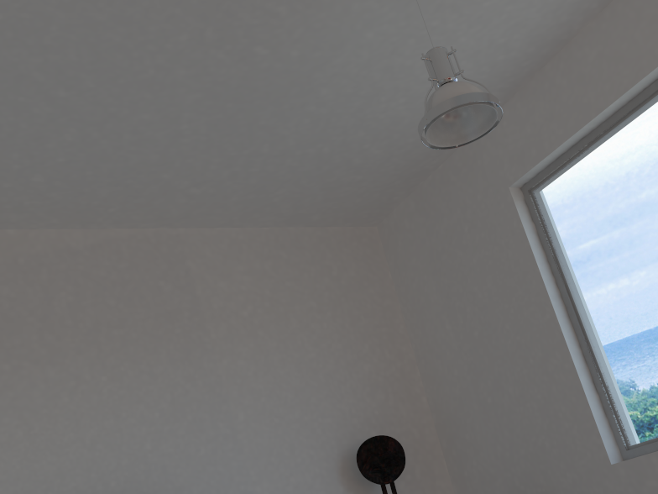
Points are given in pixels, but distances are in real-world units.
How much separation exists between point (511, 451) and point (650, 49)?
261cm

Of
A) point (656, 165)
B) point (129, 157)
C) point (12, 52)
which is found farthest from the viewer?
point (129, 157)

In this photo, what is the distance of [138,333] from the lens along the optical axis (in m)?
4.87

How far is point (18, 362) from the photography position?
176 inches

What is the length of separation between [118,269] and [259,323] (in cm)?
104

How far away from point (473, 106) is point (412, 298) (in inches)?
101

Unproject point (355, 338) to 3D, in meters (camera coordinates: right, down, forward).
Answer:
(0.20, 0.69, 5.60)

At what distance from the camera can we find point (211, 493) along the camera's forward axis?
4608 millimetres

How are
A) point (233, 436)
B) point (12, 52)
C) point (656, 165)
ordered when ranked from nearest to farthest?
point (12, 52)
point (656, 165)
point (233, 436)

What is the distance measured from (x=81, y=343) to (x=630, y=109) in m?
3.55

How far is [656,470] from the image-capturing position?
12.8 ft

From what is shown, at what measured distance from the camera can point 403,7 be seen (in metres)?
3.74

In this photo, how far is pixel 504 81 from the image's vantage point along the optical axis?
15.1 ft

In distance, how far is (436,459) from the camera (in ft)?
17.8

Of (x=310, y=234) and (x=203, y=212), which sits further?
(x=310, y=234)

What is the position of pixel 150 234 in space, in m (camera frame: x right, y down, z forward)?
(-1.25, -0.08, 5.23)

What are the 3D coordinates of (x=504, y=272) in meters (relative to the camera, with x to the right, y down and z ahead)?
(1.16, 0.17, 4.88)

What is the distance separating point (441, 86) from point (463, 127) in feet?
0.88

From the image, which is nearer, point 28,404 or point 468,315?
point 28,404

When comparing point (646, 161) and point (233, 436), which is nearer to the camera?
point (646, 161)

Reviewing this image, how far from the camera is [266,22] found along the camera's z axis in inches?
142

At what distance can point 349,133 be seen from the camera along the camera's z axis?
186 inches

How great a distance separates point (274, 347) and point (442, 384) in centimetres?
128
